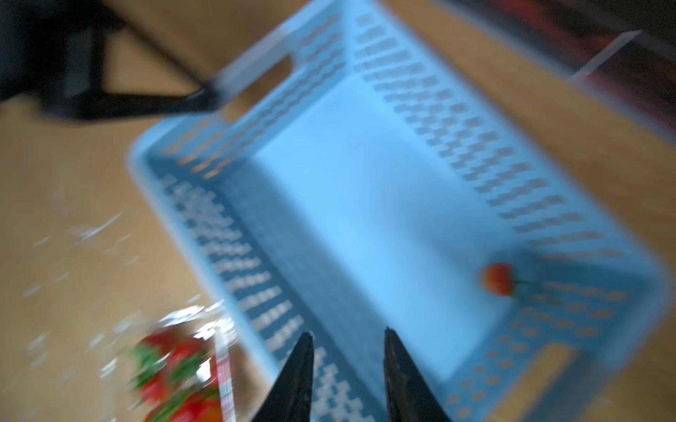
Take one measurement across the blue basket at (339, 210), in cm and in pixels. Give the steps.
Actual span ≈ 22.7 cm
Edge pixels: (266, 374), (507, 120)
Span in the image = √((507 - 266)² + (374 - 120)²) = 350 px
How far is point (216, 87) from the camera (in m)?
0.168
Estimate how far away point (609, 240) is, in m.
0.161
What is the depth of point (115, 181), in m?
0.263
